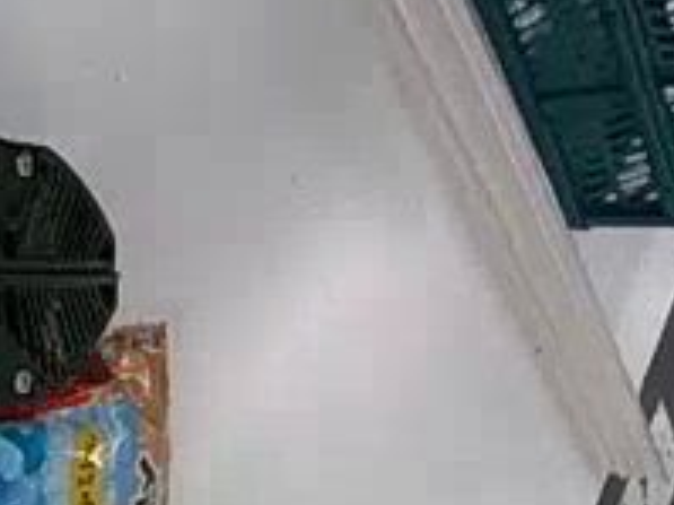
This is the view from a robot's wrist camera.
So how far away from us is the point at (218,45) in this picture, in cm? 26.2 centimetres
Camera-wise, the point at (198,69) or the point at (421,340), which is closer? the point at (198,69)
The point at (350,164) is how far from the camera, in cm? 31.1 centimetres
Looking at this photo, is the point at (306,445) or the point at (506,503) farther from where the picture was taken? the point at (506,503)
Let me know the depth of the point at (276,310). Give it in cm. 28.3 centimetres
